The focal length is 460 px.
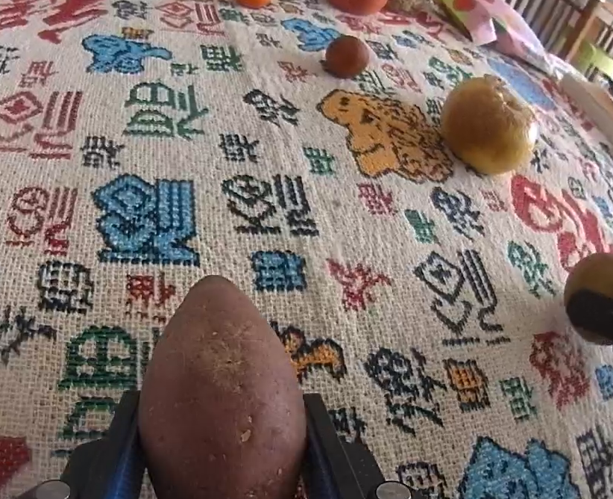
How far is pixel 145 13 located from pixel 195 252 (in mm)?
246

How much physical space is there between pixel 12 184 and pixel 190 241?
0.287ft

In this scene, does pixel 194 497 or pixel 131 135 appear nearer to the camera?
pixel 194 497

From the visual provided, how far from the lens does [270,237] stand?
0.200 m

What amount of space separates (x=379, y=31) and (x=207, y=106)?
26.2 cm

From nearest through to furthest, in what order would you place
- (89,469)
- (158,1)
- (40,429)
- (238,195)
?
(89,469) < (40,429) < (238,195) < (158,1)

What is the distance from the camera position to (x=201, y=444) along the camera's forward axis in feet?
0.277

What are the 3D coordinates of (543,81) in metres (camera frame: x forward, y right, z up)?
(0.545, 0.333, 0.231)

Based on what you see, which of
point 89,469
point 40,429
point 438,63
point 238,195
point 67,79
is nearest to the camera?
point 89,469

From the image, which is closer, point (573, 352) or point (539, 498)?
point (539, 498)

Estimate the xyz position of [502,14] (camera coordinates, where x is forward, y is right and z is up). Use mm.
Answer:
(516, 271, 308)

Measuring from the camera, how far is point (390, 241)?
223 mm

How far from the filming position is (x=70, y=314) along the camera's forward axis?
5.80 inches

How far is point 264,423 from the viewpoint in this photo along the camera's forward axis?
0.090 m

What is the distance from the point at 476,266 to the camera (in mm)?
235

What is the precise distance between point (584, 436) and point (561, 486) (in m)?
0.036

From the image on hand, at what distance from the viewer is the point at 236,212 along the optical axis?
0.204 m

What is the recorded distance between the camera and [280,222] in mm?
207

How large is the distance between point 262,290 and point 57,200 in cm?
9.7

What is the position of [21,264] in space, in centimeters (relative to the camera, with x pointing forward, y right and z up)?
(15.2, -10.8, -0.4)

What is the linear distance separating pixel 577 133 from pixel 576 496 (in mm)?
410

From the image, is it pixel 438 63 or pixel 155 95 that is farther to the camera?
pixel 438 63

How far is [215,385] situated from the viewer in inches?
3.62
